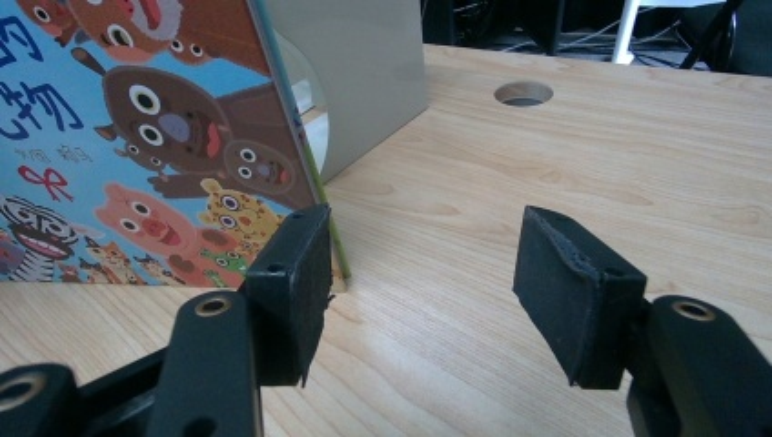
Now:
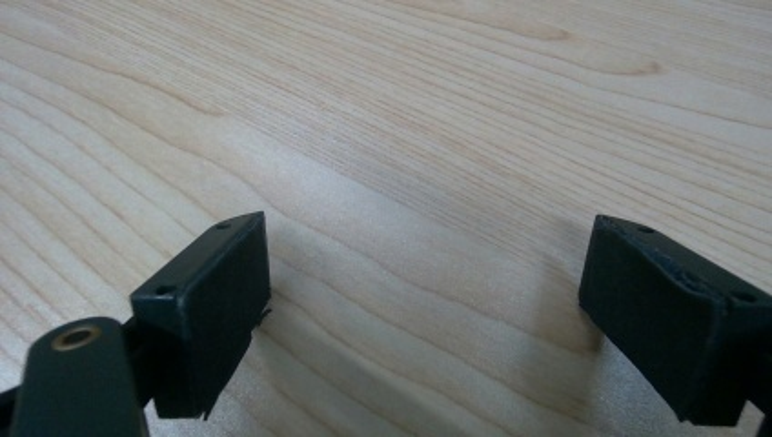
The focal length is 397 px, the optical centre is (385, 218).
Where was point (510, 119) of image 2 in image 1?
hidden
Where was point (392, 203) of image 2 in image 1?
[480, 392]
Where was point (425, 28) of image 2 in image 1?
[495, 256]
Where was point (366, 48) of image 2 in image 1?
[456, 272]
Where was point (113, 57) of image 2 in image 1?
hidden
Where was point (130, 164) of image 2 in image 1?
hidden
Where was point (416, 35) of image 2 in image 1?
[489, 261]
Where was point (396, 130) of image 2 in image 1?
[480, 335]
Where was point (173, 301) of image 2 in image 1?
on the gripper
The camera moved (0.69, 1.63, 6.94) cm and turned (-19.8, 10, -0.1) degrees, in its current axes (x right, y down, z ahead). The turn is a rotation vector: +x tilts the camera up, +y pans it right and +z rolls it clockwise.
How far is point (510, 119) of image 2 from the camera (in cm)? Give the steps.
Same point in image 1: hidden, so can't triangulate
Estimated depth ≈ 12.8 cm
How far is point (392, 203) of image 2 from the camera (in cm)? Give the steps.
Same point in image 1: (480, 392)
Lens distortion: small
With the camera's turn undone = (480, 392) rotated by (19.8, -10, 0.1) degrees = (404, 242)
Parallax in y = 242 − 203 = 39 px
Pixels from centre = 242 − 218 = 24 px
Depth = (focal length × move down − pixels from centre × move ahead) ÷ parallax = (397 × 1.63 − 24 × 6.94) ÷ 39 = (647.11 − 166.56) ÷ 39 = 480.55 ÷ 39 = 12.3 cm
